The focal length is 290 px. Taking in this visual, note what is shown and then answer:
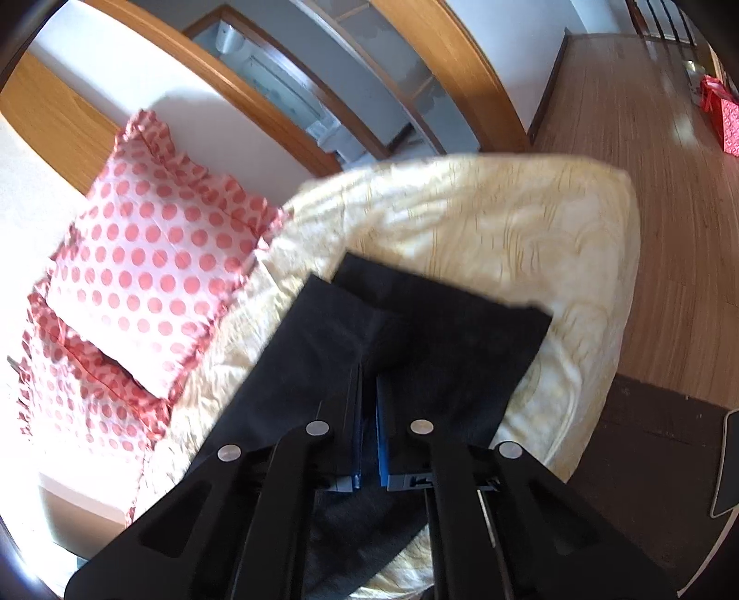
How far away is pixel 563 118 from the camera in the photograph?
112.1 cm

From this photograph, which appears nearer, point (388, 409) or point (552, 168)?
point (388, 409)

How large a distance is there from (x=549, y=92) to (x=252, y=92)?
1.954 metres

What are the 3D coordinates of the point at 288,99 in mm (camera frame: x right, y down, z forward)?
(-1041, -2592, 2912)

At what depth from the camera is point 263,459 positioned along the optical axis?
7.0cm

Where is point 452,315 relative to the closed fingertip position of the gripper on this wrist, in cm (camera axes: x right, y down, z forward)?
(4.3, -2.8, 1.8)

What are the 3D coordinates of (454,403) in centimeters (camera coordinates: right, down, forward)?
(3.8, 4.6, 11.7)

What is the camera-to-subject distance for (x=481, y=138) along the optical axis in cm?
128.2

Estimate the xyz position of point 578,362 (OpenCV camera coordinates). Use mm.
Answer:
(90, 27, 97)

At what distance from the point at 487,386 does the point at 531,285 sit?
0.187 ft

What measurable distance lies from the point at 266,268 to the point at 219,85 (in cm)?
48.3

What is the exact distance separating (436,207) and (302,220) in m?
0.229

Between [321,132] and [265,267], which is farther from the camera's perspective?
[321,132]

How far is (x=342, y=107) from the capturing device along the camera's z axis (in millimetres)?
1933

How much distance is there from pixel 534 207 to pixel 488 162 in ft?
0.218

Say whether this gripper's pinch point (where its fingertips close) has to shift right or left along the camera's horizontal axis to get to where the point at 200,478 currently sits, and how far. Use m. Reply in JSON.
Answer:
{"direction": "left", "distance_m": 0.045}

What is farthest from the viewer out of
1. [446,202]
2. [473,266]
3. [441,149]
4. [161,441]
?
[441,149]

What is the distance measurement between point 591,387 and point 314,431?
11.6 cm

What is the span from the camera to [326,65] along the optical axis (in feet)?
5.600

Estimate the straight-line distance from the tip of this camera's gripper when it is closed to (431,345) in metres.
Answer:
0.037

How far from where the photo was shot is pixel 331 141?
262.3 cm

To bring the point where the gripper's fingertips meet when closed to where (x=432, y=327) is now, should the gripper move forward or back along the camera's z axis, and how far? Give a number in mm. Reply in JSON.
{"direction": "forward", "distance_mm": 22}

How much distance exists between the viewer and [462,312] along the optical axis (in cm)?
14.5

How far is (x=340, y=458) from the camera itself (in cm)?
6.9

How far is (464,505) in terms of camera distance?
4.9 cm

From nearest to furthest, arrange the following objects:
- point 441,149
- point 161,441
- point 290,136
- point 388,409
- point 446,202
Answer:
point 388,409
point 446,202
point 161,441
point 290,136
point 441,149

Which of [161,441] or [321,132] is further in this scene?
[321,132]
